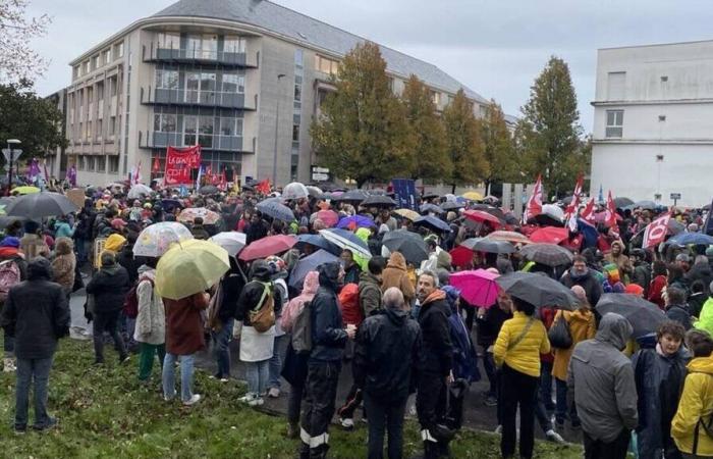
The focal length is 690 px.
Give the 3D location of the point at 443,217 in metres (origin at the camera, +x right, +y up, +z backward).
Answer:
(2.46, 0.33, -19.55)

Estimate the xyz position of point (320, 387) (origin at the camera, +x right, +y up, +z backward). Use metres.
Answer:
(-0.36, -1.59, -6.97)

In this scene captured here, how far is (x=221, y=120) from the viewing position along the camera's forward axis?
5600 cm

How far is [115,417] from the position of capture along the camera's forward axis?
8.24 metres

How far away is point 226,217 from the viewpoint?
18.5m

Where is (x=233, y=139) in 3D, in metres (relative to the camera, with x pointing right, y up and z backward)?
(-9.89, 7.26, -55.75)

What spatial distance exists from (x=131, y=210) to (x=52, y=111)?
2573 centimetres

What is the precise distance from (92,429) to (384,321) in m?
3.81

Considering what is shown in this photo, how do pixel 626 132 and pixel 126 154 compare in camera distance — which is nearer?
pixel 626 132

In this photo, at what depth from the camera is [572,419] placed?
8414 millimetres

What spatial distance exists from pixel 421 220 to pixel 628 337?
917cm

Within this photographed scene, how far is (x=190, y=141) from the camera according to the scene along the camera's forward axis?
56.2 meters

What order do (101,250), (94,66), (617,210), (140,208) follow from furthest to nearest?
(94,66) > (617,210) > (140,208) > (101,250)

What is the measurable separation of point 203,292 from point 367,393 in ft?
8.73

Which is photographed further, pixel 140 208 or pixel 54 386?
pixel 140 208

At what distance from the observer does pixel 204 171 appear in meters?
53.7

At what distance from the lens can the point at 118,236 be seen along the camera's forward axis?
39.6ft

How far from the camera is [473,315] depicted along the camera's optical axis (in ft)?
39.9

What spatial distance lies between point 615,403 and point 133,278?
775 centimetres

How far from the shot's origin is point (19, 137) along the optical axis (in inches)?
1420

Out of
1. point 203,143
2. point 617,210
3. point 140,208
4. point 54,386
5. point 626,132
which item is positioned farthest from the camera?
point 203,143

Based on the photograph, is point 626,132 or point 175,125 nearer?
point 626,132

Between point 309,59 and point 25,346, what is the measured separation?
54875 millimetres
